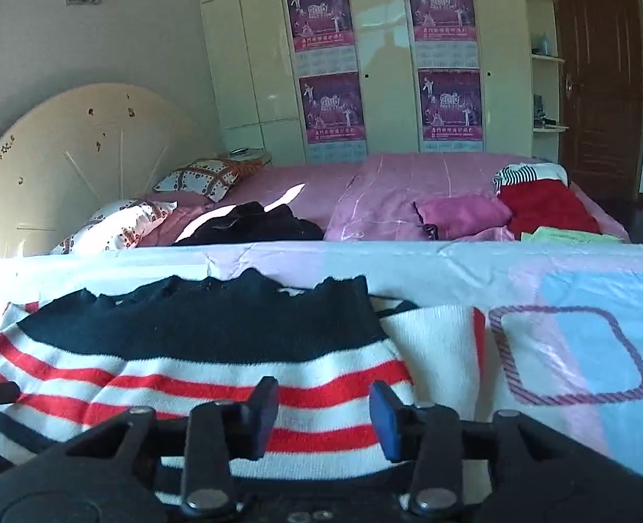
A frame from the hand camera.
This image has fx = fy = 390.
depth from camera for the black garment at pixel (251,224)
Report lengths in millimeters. 989
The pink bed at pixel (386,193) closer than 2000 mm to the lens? Yes
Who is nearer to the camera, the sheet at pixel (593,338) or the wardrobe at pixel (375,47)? sheet
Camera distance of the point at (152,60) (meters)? 1.817
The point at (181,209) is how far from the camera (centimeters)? 148.4
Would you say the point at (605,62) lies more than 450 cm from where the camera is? No
